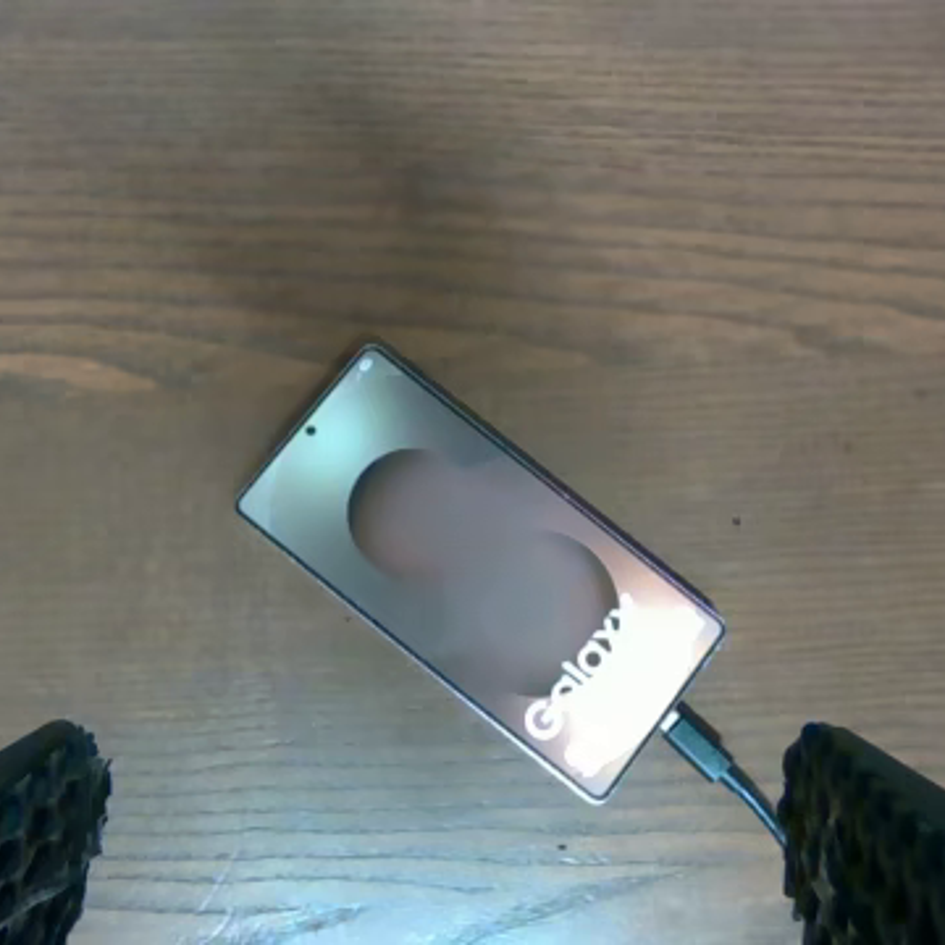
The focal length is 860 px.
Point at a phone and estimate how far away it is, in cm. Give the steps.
Pixel: (405, 502)
Endpoints: (297, 420), (666, 715)
Size in pixels = sqrt((666 - 297)^2 + (715 - 420)^2) = 472 px
Actual size: about 16.2 cm
Depth = focal length * actual size / size in pixels = 860 * 16.2 / 472 = 29.5 cm
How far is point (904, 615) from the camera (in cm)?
31.1
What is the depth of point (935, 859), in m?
0.073
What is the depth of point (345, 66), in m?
0.332
